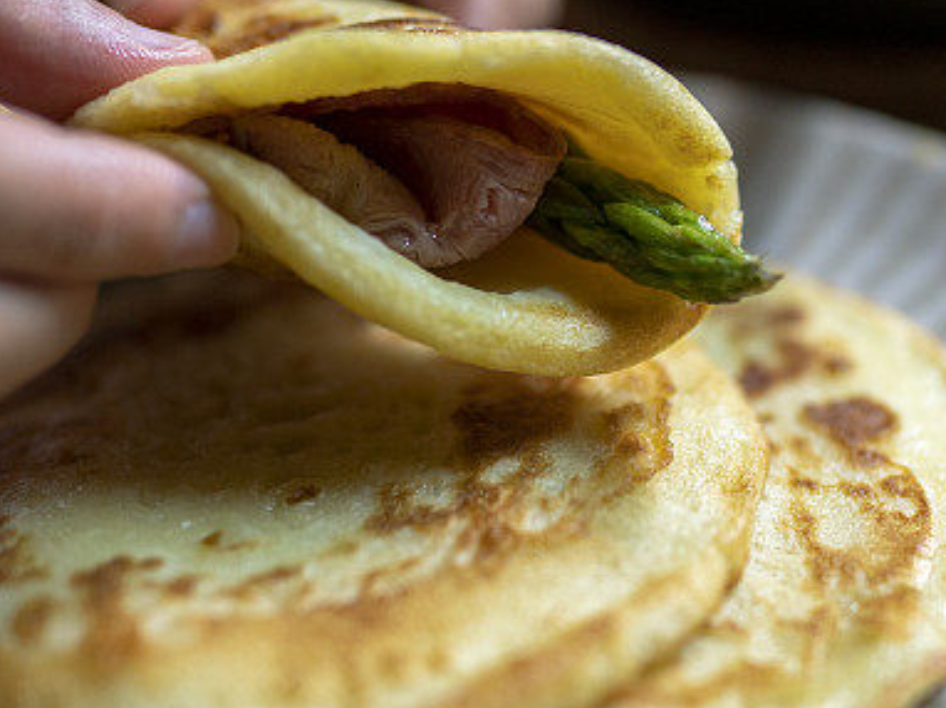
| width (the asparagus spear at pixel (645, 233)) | 1.4 cm |
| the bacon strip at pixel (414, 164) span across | 2.5 cm |
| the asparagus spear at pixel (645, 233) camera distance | 29.8 cm |
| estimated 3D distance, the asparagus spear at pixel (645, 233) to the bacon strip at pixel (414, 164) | 3.7 cm |
